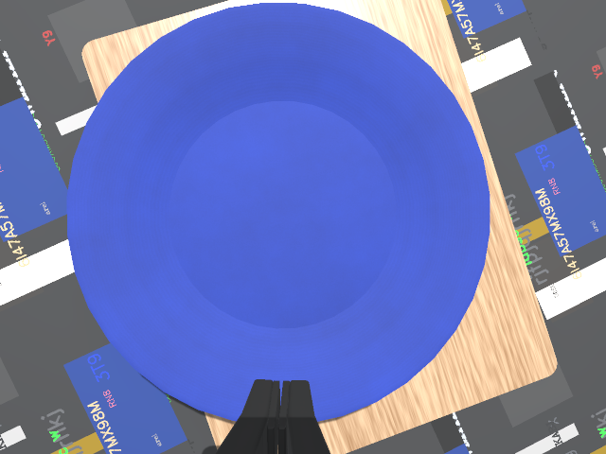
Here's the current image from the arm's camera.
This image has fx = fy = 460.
Input: Could you estimate how far the plate at (278, 209) is from the camera? Tell me briefly.
Output: 0.294 m or so.
Input: Could you estimate how far the spot at (565, 452) is from the camera? Tell me briefly.
Output: 0.316 m or so.
Input: Could you estimate how far the spot at (44, 453) is from the camera? Tell me briefly.
Output: 0.288 m or so.
Input: Could you estimate how far the spot at (129, 262) is from the camera? Tell me briefly.
Output: 0.277 m or so.
Input: Could you estimate how far the spot at (233, 327) is from the camera? Tell me briefly.
Output: 0.290 m or so.
Input: Could you estimate how far the spot at (487, 125) is from the camera? Tell me briefly.
Output: 0.311 m or so.
